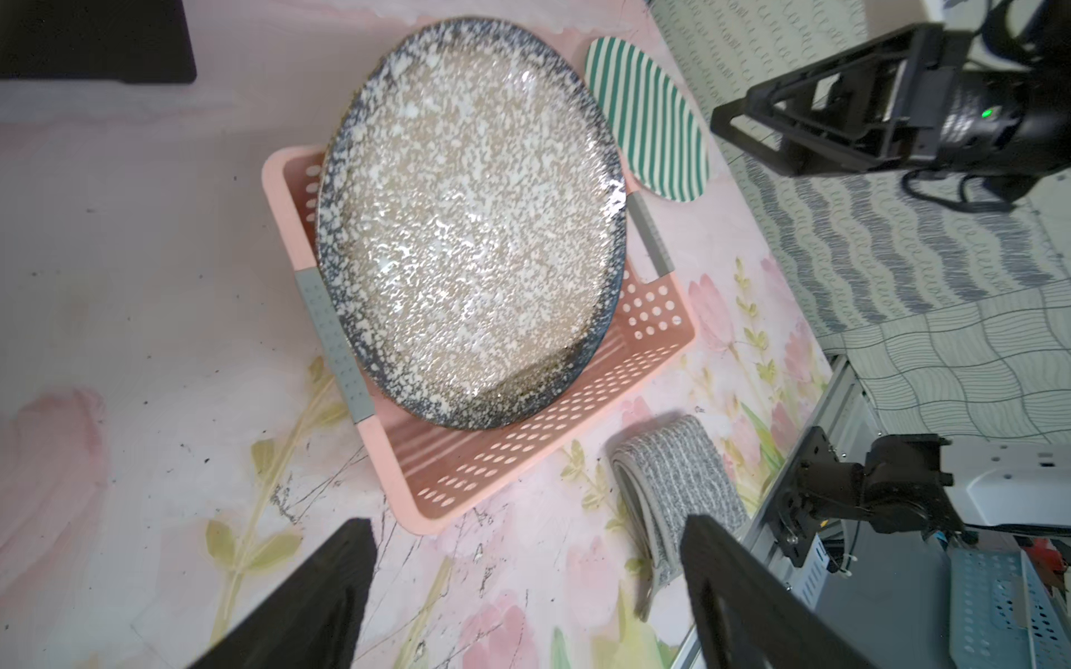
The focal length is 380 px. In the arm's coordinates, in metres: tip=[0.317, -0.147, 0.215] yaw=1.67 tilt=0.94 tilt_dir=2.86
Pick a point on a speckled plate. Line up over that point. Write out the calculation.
Speckled plate: at (470, 214)
Spot straight below the gripper: (421, 512)
Gap right in the image ≈ 0.017 m
Gap up in the image ≈ 0.182 m
Image right, in the arm's axes = (cos(yaw), sin(yaw)) = (cos(1.67), sin(1.67)) = (-0.099, 0.995)
Image up, in the arm's axes = (-sin(yaw), cos(yaw)) = (-0.995, -0.099)
Move = gap right × image right + gap up × image up = 0.017 × (-0.099, 0.995) + 0.182 × (-0.995, -0.099) = (-0.183, -0.001) m
New position = tip + move = (0.317, -0.147) + (-0.183, -0.001) = (0.134, -0.148) m
Length of the move = √((-0.183)² + (-0.001)²) = 0.183 m
Lined up before moving (within 0.02 m)? 0.183 ≥ 0.02, so no
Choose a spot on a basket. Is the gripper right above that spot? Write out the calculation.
Basket: at (440, 468)
Spot straight below the gripper: (421, 512)
Gap right in the image ≈ 0.029 m
Gap up in the image ≈ 0.023 m
Image right, in the arm's axes = (cos(yaw), sin(yaw)) = (cos(1.67), sin(1.67)) = (-0.099, 0.995)
Image up, in the arm's axes = (-sin(yaw), cos(yaw)) = (-0.995, -0.099)
Move = gap right × image right + gap up × image up = 0.029 × (-0.099, 0.995) + 0.023 × (-0.995, -0.099) = (-0.026, 0.027) m
New position = tip + move = (0.317, -0.147) + (-0.026, 0.027) = (0.291, -0.120) m
Length of the move = √((-0.026)² + 0.027²) = 0.037 m
Lined up (within 0.02 m)? 0.037 ≥ 0.02, so no
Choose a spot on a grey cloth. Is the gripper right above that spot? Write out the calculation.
Grey cloth: at (667, 465)
Spot straight below the gripper: (421, 512)
Gap right in the image ≈ 0.238 m
Gap up in the image ≈ 0.029 m
Image right, in the arm's axes = (cos(yaw), sin(yaw)) = (cos(1.67), sin(1.67)) = (-0.099, 0.995)
Image up, in the arm's axes = (-sin(yaw), cos(yaw)) = (-0.995, -0.099)
Move = gap right × image right + gap up × image up = 0.238 × (-0.099, 0.995) + 0.029 × (-0.995, -0.099) = (-0.052, 0.234) m
New position = tip + move = (0.317, -0.147) + (-0.052, 0.234) = (0.265, 0.087) m
Length of the move = √((-0.052)² + 0.234²) = 0.240 m
Lined up (within 0.02 m)? 0.240 ≥ 0.02, so no
